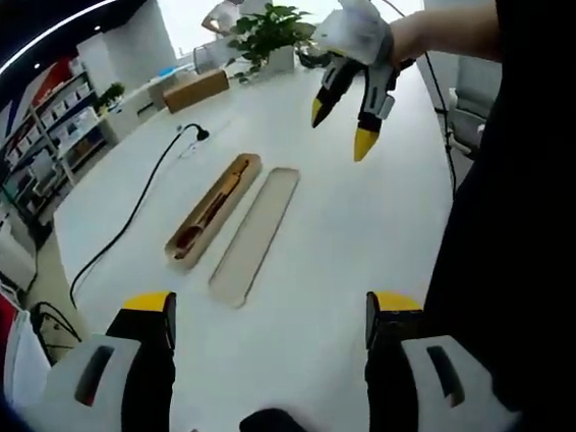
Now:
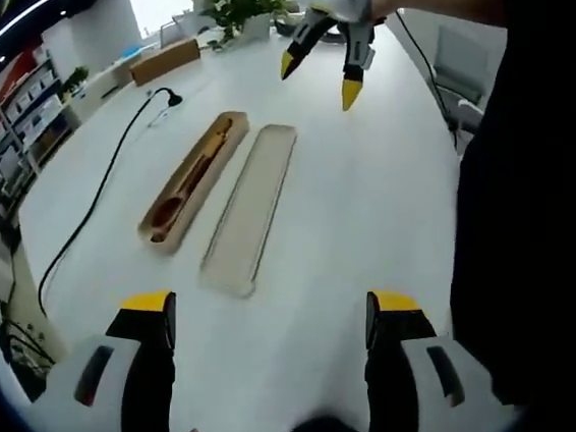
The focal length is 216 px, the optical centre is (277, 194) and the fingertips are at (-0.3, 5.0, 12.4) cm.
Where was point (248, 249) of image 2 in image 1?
[247, 269]
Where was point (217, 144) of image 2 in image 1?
[233, 183]
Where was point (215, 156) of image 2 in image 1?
[230, 193]
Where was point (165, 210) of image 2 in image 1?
[187, 235]
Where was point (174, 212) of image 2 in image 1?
[194, 237]
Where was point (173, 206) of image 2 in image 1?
[194, 232]
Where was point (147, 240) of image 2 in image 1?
[171, 257]
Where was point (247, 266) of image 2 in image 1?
[244, 283]
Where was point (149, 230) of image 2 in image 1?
[173, 250]
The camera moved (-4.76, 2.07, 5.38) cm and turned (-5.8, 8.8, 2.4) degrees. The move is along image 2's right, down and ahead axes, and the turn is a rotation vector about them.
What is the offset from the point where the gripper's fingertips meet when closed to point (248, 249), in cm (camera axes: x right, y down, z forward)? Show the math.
Match in image 1: (247, 269)
Lens distortion: small
With the camera's turn undone = (247, 269) rotated by (5.8, -8.8, -2.4) degrees = (216, 249)
Disparity in x = 216 - 248 = -32 px
Pixels from centre = 216 - 277 = -61 px
Depth = (focal length · move right - pixels from centre · move ahead) / disparity = (216 · (-4.76) - (-61) · 5.38) / (-32) = (-1028.16 - (-328.18)) / (-32) = -699.98 / (-32) = 21.9 cm
Right of the camera = (x - centre x) · depth / focal length = (248 - 277) · 21.9 / 216 = -2.9 cm
Down from the camera = (y - centre y) · depth / focal length = (249 - 194) · 21.9 / 216 = 5.6 cm
Offset = (right, down, depth) - fingertips = (-2.9, 5.6, 21.9) - (-0.3, 5.0, 12.4) = (-2.6, 0.6, 9.5) cm
Between the fingers? no
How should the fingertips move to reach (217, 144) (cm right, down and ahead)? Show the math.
Match in image 1: (233, 183)
Lens distortion: too large to triangulate
Depth ≈ 30.1 cm
Right of the camera ≈ -8.8 cm
Down from the camera ≈ -7.3 cm
Offset = (right, down, depth) - fingertips = (-8.8, -7.3, 30.1) - (-0.3, 5.0, 12.4) = (-8.5, -12.3, 17.7) cm
Between the fingers? no
